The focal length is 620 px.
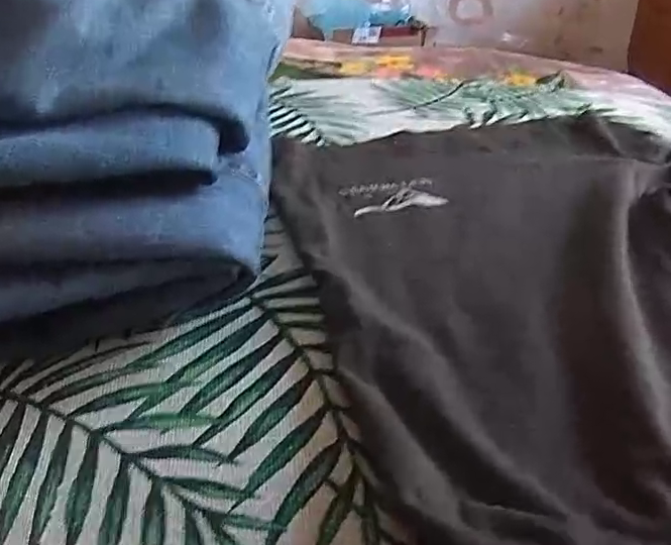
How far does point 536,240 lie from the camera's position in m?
0.230

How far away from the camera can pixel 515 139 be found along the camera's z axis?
31.8cm

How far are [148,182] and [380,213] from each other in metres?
0.104

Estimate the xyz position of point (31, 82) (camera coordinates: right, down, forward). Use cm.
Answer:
(-8.4, -5.6, 15.3)

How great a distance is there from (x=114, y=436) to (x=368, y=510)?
7.3 centimetres

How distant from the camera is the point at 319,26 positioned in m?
1.861

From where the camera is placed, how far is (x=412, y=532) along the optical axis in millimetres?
133

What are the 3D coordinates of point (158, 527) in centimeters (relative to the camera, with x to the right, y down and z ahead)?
(-4.4, 5.8, 13.5)

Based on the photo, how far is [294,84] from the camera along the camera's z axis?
0.398 m

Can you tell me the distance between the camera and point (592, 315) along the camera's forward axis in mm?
191

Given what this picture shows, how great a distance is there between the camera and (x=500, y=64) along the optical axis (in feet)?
4.487

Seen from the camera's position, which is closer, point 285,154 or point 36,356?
point 36,356

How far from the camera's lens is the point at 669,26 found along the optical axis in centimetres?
179.5

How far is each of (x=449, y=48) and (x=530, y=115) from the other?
1171 millimetres

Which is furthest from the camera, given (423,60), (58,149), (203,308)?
(423,60)

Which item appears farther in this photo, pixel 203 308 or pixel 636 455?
pixel 203 308

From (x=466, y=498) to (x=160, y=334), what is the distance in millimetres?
109
